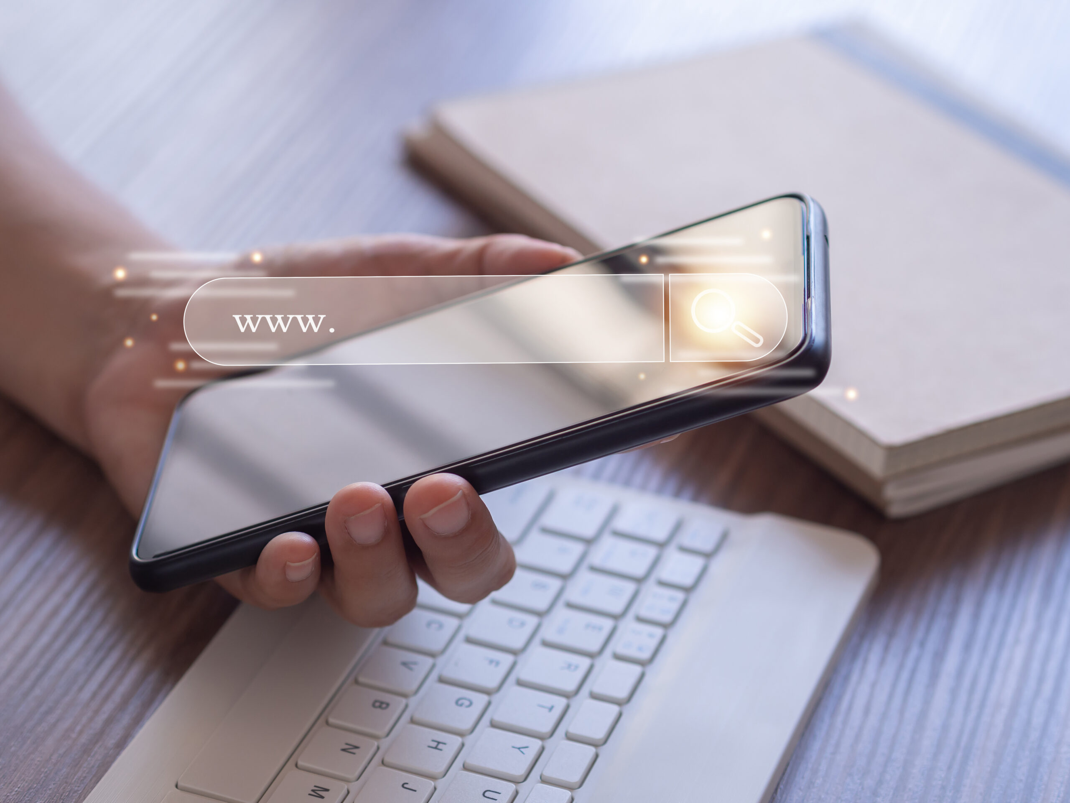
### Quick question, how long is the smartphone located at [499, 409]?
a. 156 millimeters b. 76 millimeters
a

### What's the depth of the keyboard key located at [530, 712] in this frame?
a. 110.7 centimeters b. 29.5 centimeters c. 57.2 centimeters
b

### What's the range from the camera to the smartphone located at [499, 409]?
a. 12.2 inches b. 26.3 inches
a

